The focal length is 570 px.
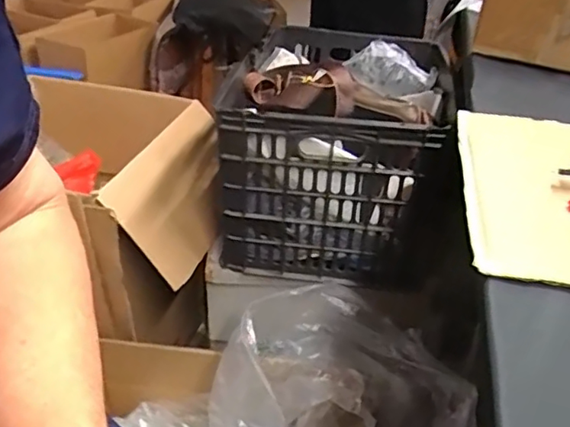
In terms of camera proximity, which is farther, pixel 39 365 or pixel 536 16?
pixel 536 16

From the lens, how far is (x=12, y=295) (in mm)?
273

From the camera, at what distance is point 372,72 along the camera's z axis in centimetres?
107.6

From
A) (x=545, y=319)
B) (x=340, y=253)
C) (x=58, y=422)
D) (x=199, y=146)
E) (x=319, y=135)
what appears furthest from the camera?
(x=199, y=146)

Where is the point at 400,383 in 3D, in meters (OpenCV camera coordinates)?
(0.168, 0.246, 0.821)

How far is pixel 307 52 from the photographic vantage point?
1.129m

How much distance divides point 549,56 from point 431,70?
27.5 cm

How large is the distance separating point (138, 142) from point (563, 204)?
0.849 meters

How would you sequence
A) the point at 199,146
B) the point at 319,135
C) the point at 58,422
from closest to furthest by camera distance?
the point at 58,422 → the point at 319,135 → the point at 199,146

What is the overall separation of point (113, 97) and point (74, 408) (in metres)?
1.001

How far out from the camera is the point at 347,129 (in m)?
0.761

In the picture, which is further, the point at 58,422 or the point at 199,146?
the point at 199,146

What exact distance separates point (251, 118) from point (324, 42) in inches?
16.94

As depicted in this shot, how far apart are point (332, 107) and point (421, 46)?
1.381 feet

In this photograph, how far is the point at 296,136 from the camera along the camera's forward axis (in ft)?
2.543

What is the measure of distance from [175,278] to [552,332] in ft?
2.034

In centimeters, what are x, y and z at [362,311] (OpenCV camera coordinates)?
(11.4, 14.4, 83.1)

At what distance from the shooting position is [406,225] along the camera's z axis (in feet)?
2.707

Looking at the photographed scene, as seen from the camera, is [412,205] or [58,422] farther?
[412,205]

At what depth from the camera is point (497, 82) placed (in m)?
0.822

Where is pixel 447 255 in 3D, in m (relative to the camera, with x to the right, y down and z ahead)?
(0.238, 0.061, 0.829)

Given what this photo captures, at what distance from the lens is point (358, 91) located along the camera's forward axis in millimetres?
840

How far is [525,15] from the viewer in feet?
2.751
